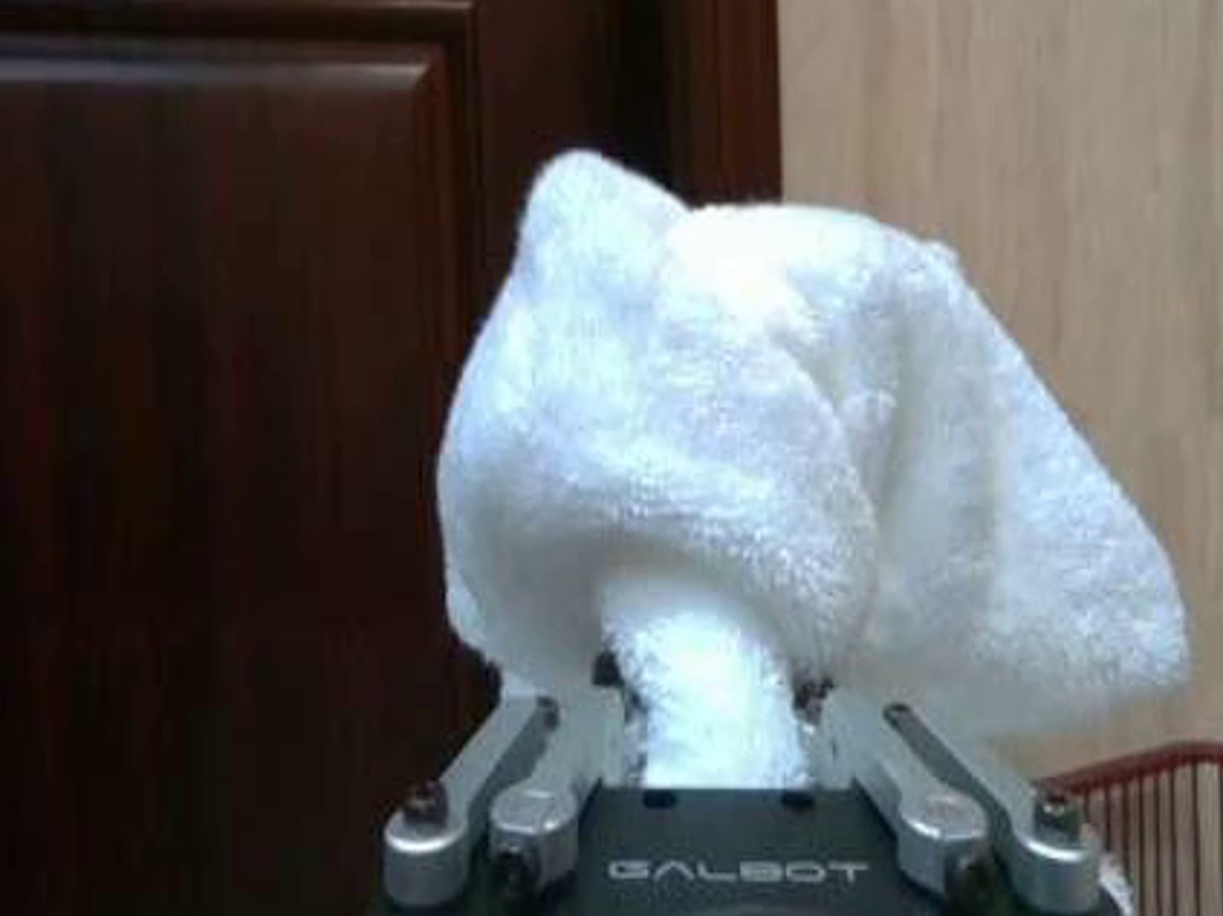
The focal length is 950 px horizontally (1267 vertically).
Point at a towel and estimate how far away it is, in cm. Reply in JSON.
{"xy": [793, 481], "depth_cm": 19.2}
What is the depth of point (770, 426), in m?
0.194
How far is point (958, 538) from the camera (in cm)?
22.0
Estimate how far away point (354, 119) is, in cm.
69.9
